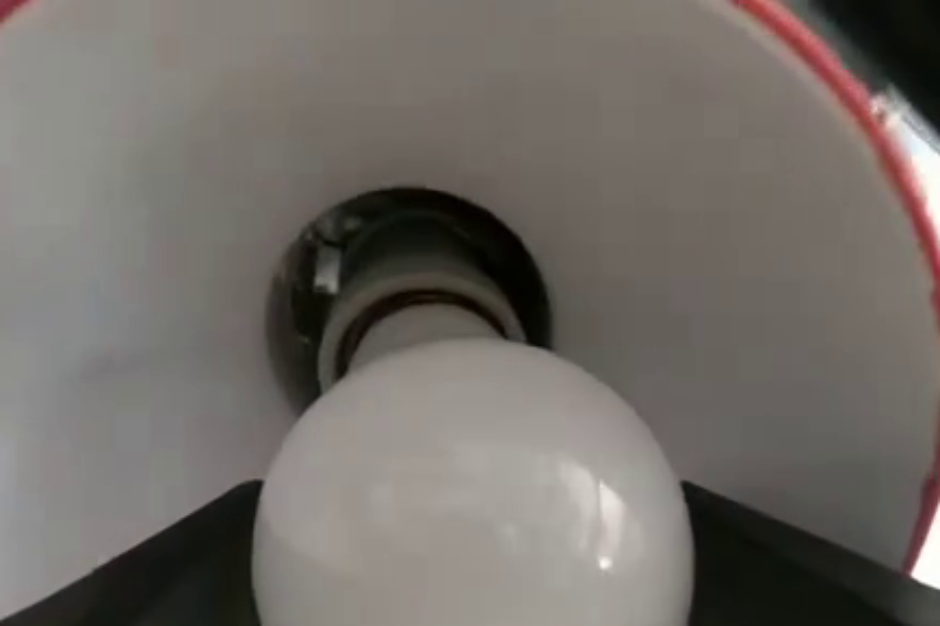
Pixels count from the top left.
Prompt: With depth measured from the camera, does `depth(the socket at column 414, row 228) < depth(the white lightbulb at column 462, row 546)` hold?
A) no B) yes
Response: A

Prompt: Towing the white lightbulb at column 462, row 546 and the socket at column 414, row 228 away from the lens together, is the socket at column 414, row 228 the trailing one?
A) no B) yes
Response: A

